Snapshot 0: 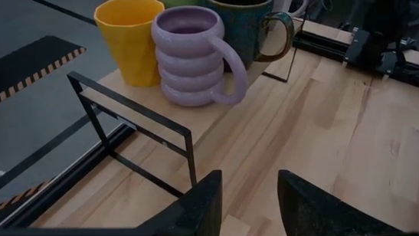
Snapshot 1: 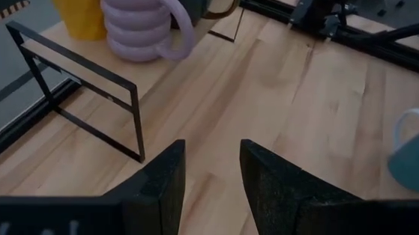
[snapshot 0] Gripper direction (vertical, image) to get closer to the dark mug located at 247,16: up.
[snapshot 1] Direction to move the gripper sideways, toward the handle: left.
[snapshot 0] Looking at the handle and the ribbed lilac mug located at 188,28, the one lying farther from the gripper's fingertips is the ribbed lilac mug.
